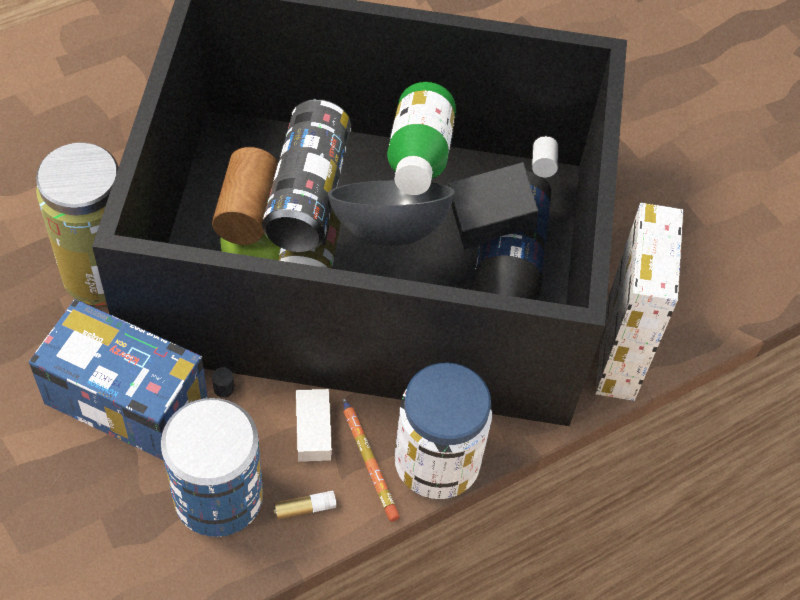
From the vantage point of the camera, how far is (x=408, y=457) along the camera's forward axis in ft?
3.511

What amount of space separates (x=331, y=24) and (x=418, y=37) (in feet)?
0.260

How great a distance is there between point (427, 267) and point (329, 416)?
18.8cm

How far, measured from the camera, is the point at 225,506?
103.4cm

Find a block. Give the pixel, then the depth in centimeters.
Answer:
[313,425], 112.3 centimeters

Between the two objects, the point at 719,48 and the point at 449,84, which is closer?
the point at 449,84

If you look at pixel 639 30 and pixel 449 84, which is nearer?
pixel 449 84

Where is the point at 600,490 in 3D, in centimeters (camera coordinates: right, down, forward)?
(31.9, 30.3, 210.9)

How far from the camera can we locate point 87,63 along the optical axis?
1350mm

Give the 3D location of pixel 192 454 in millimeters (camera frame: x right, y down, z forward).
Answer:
(-157, 117, 1004)

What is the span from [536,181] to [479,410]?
28.1 cm

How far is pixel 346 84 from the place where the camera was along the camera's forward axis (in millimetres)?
1259

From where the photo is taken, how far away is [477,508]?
2081 millimetres

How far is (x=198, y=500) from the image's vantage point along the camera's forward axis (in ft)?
3.353

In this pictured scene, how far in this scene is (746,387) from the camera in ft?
7.294

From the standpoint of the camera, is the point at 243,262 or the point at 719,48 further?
the point at 719,48

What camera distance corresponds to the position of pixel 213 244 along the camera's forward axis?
4.056 feet

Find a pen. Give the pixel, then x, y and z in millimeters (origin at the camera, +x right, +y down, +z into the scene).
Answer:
(370, 462), at (-25, 137, 1119)

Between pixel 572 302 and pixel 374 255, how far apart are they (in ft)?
0.645
